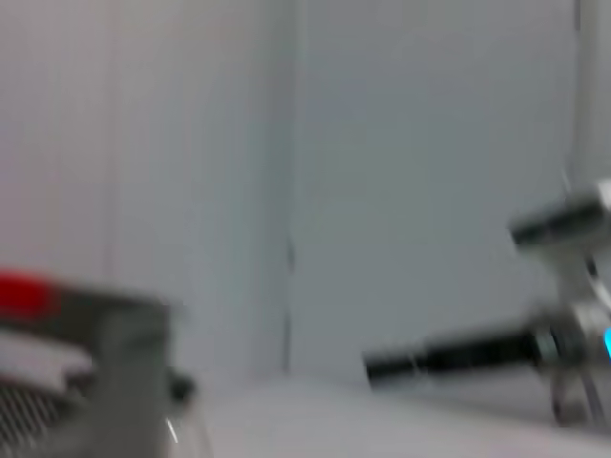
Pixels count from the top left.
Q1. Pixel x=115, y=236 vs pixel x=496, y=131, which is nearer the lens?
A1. pixel x=115, y=236

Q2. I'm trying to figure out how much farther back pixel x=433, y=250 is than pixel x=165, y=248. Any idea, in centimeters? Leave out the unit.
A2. 19.6

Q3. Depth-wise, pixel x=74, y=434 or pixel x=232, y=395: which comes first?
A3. pixel x=74, y=434

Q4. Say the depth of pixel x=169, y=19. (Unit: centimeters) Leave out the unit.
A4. 66.2

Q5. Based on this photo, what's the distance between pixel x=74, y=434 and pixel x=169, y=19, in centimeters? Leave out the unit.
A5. 54.1

